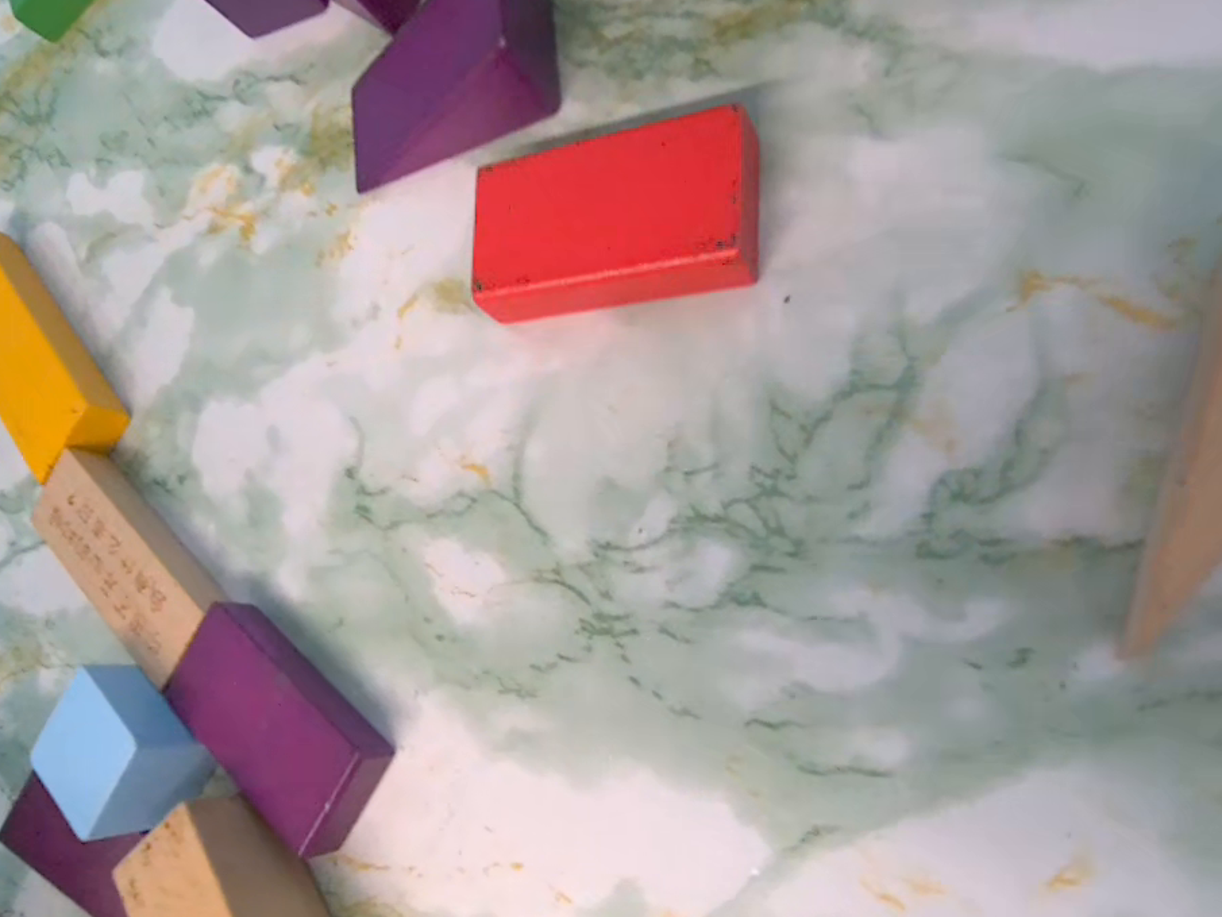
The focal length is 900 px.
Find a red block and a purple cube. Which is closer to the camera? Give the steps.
Red block: at (623, 218), depth ≈ 18.3 cm
Purple cube: at (254, 701), depth ≈ 21.6 cm
Compare the depths: 18.3 < 21.6
Closer to the camera: red block
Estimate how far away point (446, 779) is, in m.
0.21
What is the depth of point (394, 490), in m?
0.22
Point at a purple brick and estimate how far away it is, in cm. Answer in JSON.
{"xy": [461, 77], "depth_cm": 19.9}
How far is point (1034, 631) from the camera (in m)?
0.16
